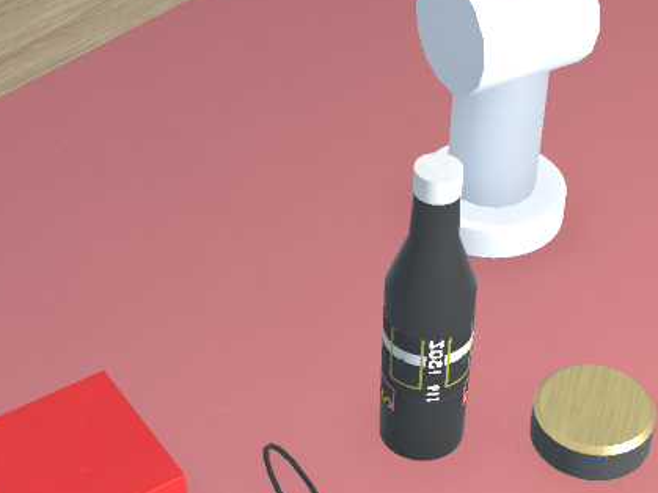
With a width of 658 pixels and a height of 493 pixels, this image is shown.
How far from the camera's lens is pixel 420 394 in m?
0.930

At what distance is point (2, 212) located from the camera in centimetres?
117.7

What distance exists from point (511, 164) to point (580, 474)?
26.9cm

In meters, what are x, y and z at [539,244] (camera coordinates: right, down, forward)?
(0.171, -0.002, 1.135)

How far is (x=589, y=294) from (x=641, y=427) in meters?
0.177

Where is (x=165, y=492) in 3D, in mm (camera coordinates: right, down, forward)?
(-99, 149, 865)

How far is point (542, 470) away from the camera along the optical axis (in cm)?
96.5

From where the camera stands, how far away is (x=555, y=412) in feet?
3.143

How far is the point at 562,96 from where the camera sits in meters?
1.313

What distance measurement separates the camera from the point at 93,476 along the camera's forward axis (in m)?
0.866

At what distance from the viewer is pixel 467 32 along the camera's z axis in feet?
3.320

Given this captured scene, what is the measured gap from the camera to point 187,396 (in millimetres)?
1018

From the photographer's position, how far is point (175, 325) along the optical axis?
1.074 metres

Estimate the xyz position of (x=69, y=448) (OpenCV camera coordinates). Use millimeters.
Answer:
(-159, 124, 883)
